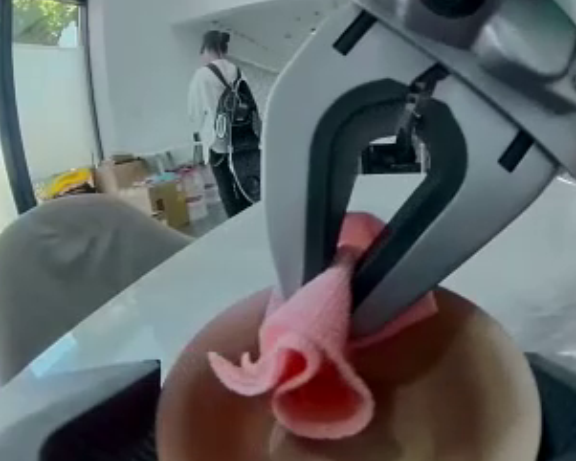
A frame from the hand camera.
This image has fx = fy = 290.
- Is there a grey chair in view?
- Yep.
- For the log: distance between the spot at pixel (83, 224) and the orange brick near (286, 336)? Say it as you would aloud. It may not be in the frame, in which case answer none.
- none
